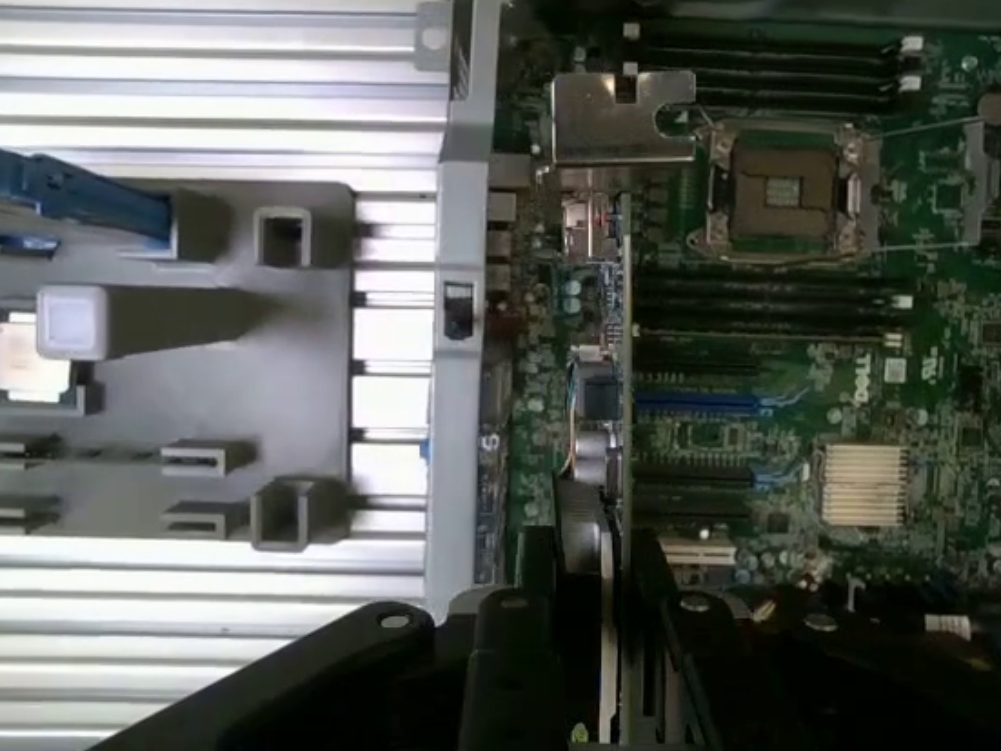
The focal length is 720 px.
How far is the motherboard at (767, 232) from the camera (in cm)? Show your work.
Actual span ≈ 30.0 cm
Endpoints: (756, 582), (774, 26)
Span in the image = √((774 − 756)² + (582 − 26)²) = 556 px
Distance from the camera = focal length × actual span / span in the image = 720 × 30.0 / 556 = 38.8 cm
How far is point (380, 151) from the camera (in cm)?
40.8
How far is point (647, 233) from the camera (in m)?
0.386
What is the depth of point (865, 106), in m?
0.381
